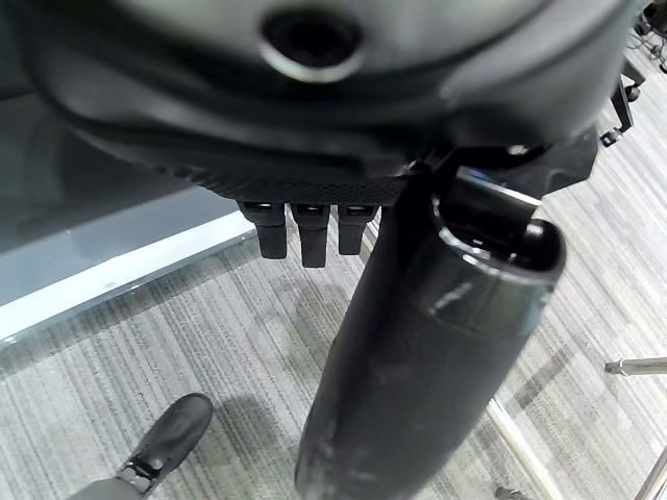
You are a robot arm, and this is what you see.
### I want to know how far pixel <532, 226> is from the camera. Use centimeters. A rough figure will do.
6 cm.

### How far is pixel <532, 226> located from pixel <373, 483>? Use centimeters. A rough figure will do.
Around 7 cm, point to point.

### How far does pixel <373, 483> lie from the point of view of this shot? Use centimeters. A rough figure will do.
Roughly 7 cm from the viewpoint.

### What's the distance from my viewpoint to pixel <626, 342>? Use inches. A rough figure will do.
Roughly 31 in from the viewpoint.

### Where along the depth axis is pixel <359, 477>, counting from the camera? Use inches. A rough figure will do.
The depth is 3 in.

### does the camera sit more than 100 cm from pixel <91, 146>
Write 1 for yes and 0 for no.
0

